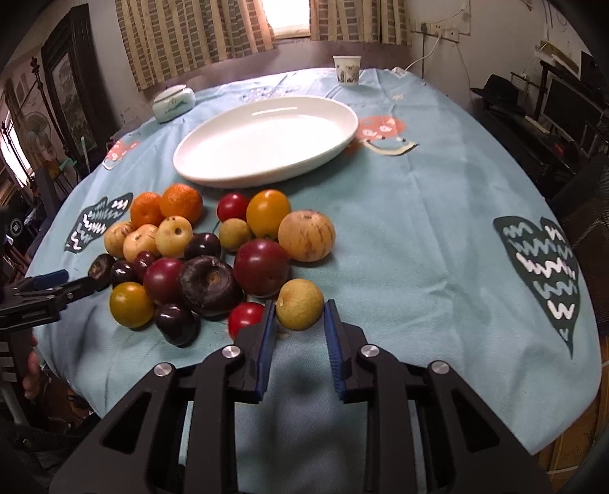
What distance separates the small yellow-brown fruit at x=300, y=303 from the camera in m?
0.111 metres
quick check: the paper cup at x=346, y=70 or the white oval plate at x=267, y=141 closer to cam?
the white oval plate
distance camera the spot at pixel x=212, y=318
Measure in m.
0.157 metres
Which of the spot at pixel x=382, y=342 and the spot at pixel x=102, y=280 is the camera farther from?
the spot at pixel x=102, y=280
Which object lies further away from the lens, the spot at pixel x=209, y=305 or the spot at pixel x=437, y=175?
the spot at pixel x=437, y=175
